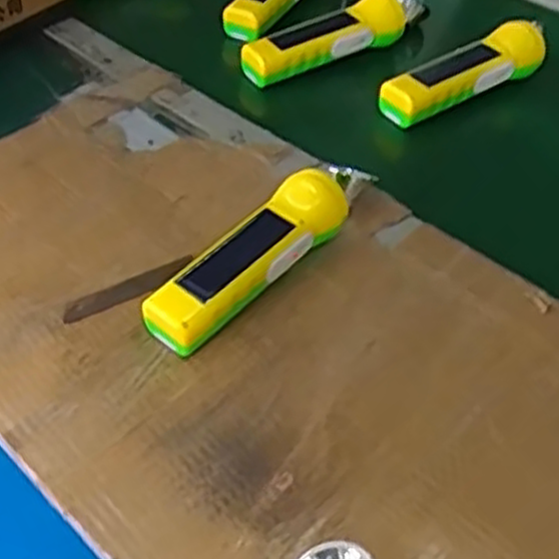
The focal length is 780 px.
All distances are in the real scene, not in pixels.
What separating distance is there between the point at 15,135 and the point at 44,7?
0.192 meters

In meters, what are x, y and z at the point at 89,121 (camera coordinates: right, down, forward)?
(-0.166, -0.138, 0.669)

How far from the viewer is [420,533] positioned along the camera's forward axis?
0.430 m

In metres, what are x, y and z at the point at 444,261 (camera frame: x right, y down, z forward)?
(0.117, -0.013, 0.569)

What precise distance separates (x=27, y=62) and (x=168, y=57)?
240 mm

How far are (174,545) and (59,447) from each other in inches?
3.65

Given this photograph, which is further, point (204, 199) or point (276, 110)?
point (276, 110)

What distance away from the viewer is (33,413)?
46.0 cm

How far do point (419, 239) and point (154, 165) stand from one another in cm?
22.3

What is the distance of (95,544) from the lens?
0.409m

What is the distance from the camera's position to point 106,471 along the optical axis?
1.433ft

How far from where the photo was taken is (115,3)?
86.3 cm

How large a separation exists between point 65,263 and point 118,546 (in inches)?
8.72

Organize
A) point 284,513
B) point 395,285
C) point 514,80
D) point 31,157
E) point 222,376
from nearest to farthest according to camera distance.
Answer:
point 284,513, point 222,376, point 395,285, point 31,157, point 514,80

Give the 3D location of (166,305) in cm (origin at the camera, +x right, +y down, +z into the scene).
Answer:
(-7.2, 1.6, 49.2)

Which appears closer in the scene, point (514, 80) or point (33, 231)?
point (33, 231)

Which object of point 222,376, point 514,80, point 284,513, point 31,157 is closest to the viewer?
point 284,513

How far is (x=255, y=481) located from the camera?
44.1 cm

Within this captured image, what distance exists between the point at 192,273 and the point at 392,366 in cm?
14.2

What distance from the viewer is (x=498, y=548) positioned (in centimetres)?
43.1

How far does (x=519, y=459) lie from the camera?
46.7cm

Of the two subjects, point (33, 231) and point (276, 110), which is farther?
point (276, 110)

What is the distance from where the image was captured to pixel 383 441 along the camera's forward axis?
468 millimetres
